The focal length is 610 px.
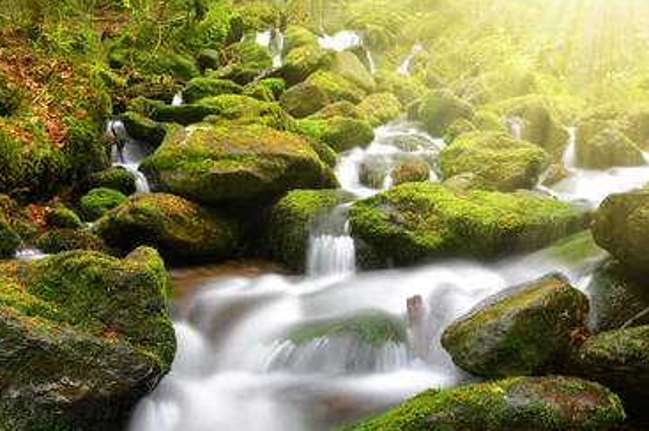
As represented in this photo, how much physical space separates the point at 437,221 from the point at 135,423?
4.29m

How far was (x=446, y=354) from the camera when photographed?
575 centimetres

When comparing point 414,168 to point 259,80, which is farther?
point 259,80

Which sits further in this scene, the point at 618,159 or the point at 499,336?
the point at 618,159

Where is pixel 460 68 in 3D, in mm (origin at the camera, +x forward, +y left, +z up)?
(19127, -4223, 4544)

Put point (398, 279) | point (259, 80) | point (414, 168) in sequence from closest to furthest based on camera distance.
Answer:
1. point (398, 279)
2. point (414, 168)
3. point (259, 80)

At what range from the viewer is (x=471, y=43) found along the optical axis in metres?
20.8

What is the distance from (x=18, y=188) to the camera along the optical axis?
8660 mm

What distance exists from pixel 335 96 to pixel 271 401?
9.85m

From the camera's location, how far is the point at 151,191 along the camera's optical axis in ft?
30.7

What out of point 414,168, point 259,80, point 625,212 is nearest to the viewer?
point 625,212

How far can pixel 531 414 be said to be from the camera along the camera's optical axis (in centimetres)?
411

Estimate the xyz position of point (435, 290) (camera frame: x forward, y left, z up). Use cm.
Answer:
(660, -122, -82)

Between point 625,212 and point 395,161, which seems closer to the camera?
point 625,212

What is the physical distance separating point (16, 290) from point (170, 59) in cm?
1002

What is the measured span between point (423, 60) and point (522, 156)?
11.4 m

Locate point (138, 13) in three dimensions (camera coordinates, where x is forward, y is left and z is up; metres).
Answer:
(15.09, 4.45, 4.84)

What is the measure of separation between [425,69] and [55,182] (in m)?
12.9

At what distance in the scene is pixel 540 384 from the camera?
14.3ft

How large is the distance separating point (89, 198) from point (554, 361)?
271 inches

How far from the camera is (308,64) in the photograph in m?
14.9

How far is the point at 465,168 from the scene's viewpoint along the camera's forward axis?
384 inches

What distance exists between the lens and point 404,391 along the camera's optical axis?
17.7ft
